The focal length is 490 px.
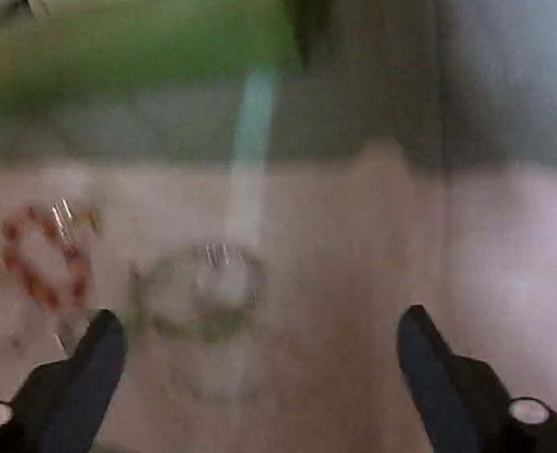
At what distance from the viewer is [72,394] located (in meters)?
0.083

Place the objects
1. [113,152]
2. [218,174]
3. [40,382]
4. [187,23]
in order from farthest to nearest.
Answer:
[113,152]
[218,174]
[187,23]
[40,382]

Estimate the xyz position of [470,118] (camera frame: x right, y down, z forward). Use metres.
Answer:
(0.084, -0.046, 0.199)

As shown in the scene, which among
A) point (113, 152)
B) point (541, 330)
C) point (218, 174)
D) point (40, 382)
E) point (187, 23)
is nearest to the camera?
point (40, 382)

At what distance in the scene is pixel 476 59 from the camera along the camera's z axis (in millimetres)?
207

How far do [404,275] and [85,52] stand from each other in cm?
18.1

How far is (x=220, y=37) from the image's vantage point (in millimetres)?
211

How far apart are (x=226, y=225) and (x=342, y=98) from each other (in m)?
0.078

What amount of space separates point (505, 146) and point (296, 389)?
0.426ft

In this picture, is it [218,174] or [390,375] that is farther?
[218,174]

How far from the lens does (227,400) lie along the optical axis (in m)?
0.184

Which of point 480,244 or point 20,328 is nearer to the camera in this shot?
point 480,244

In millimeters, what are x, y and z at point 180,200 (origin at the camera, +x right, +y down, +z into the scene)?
(-45, -12, 223)

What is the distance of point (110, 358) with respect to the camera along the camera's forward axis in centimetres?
10.5

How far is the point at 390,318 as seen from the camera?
0.590ft

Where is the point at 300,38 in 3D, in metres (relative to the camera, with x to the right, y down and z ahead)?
(0.011, -0.089, 0.223)

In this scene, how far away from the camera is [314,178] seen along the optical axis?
21.0 cm

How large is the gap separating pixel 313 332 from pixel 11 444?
0.430ft

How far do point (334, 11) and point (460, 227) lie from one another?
13.3 centimetres

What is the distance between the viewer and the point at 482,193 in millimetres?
186

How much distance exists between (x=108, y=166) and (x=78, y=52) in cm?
6.1

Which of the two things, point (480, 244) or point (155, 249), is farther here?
point (155, 249)

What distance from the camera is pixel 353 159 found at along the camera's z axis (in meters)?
0.208
